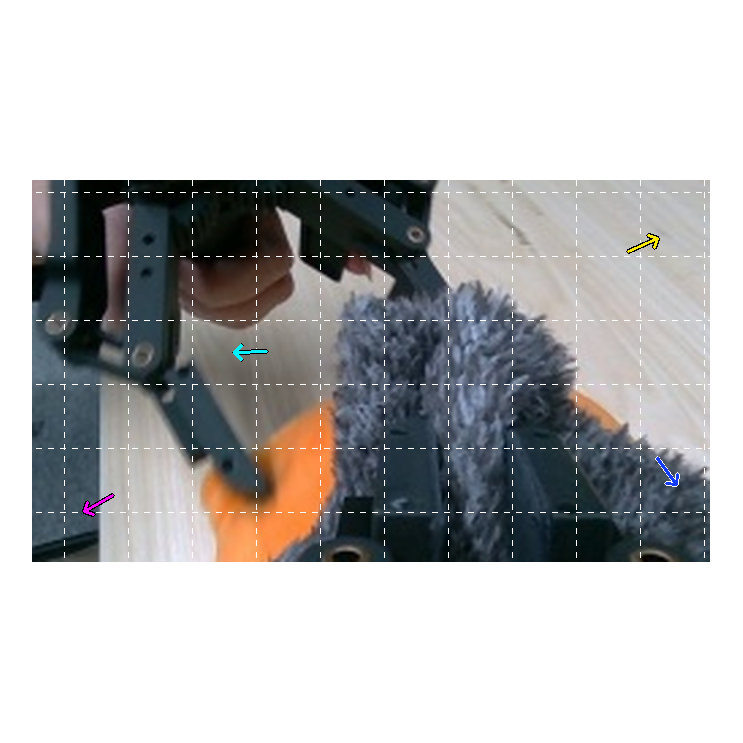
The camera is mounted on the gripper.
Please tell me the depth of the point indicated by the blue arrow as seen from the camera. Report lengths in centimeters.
8.9 cm
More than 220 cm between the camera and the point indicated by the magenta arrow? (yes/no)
No
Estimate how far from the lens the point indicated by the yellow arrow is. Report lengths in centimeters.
36.4 cm
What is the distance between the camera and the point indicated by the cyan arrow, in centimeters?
33.3 cm
